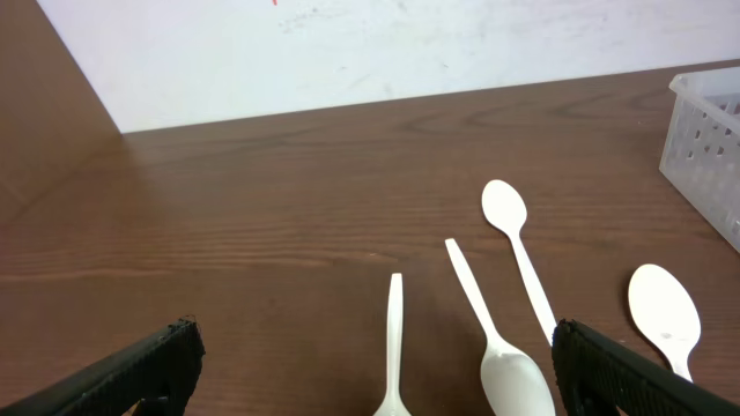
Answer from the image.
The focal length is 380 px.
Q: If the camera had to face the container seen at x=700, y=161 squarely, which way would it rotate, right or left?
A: right
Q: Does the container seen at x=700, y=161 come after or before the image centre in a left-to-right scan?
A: after
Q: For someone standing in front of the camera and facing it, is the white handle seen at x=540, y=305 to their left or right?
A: left
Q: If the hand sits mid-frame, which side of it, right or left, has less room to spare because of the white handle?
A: right
